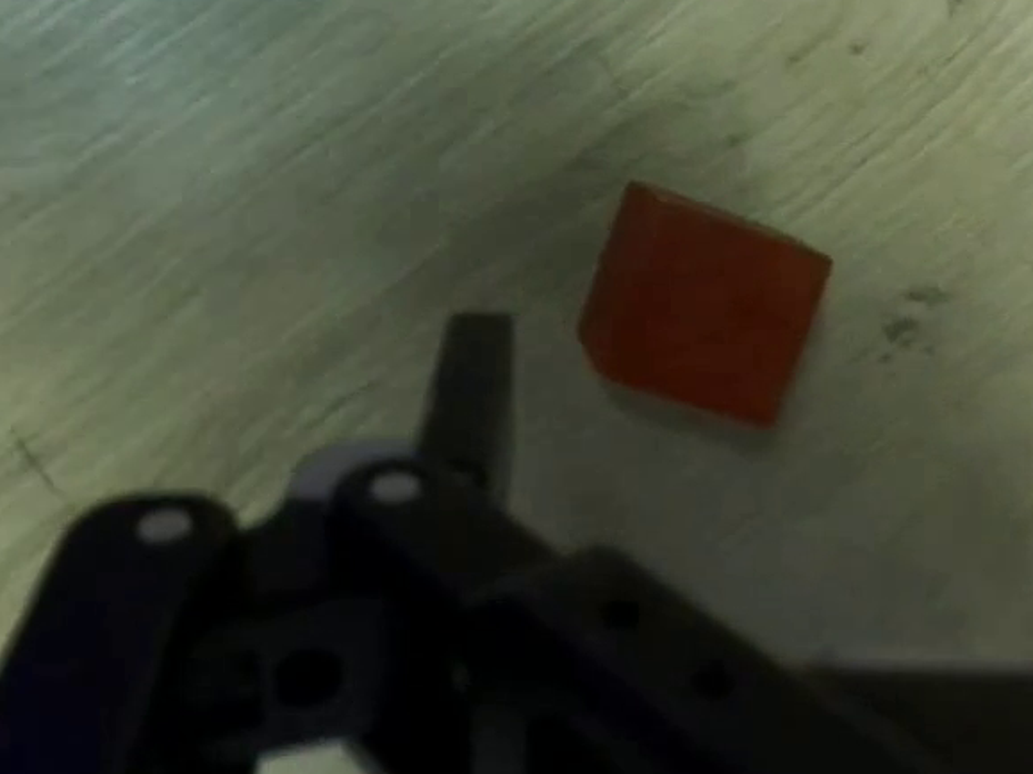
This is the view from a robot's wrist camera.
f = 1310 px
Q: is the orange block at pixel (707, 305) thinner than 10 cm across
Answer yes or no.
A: Yes.
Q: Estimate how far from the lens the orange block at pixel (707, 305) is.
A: 302 mm.
